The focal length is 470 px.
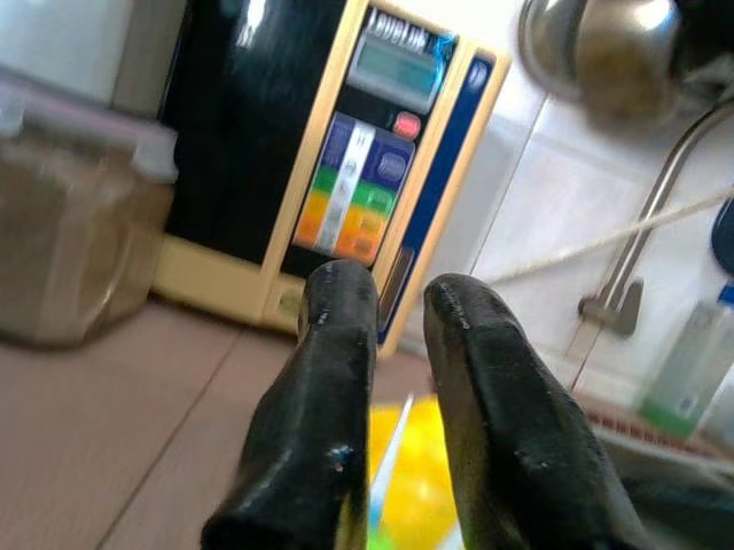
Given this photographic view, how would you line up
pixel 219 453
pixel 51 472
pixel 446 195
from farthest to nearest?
pixel 446 195 > pixel 219 453 > pixel 51 472

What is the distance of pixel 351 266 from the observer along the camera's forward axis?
4.11 inches

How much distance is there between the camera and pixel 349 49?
337 millimetres

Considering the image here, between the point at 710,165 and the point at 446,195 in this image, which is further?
the point at 710,165

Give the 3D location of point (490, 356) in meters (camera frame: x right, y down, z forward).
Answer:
(0.018, 0.012, 0.069)

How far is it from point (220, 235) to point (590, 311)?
1.459ft

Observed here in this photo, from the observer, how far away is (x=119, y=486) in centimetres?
20.6

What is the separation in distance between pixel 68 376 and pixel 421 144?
28.2 cm

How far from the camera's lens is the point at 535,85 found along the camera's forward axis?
1.735 ft

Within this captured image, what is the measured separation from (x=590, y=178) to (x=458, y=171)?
0.882 ft

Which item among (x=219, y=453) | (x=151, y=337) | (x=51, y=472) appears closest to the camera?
(x=51, y=472)

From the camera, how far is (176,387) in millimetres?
289

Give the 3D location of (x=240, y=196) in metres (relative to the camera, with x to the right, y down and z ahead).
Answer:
(-0.100, -0.059, 0.352)

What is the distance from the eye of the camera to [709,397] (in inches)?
22.05

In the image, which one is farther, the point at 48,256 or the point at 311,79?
the point at 311,79

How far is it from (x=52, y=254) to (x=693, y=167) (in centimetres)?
65.9

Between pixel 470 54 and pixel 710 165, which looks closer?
pixel 470 54

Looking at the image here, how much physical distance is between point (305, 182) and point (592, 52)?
32.7cm

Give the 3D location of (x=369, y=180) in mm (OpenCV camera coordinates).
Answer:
(-1, -72, 360)

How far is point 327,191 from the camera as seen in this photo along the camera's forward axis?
1.172ft

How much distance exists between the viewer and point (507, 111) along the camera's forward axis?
1.742 feet

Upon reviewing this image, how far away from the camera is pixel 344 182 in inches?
14.07

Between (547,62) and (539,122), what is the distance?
2.53 inches
